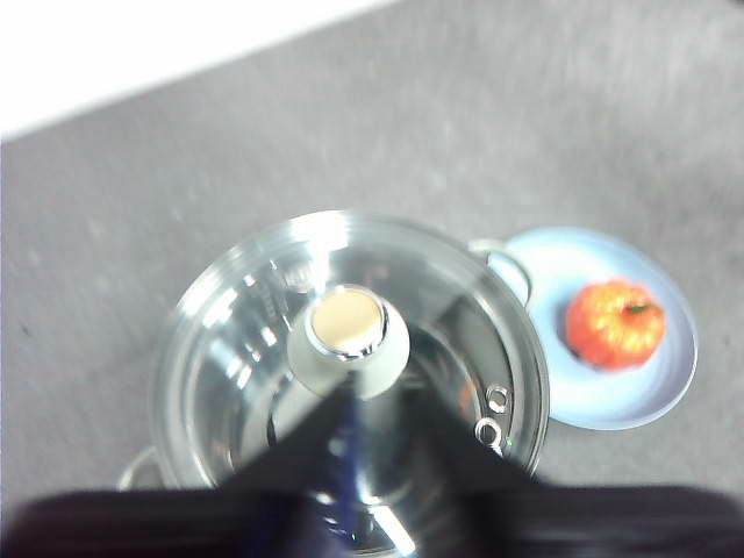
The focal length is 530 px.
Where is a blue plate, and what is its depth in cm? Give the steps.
Location: (562, 260)
Opposite edges: (584, 230), (638, 425)
Size in pixels = √((638 - 584)² + (425 - 230)²) = 202 px
Actual size ≈ 19.9 cm
Distance from the camera = focal length × actual size / size in pixels = 530 × 19.9 / 202 = 52.2 cm
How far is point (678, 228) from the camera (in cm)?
56.5
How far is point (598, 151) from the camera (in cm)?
62.9
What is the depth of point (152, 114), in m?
0.655
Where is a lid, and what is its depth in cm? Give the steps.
Location: (228, 394)
Opposite edges: (158, 353), (537, 336)
Size in pixels = √((537 - 158)² + (353 - 336)²) = 379 px
Actual size ≈ 24.0 cm
Distance from the camera = focal length × actual size / size in pixels = 530 × 24.0 / 379 = 33.6 cm
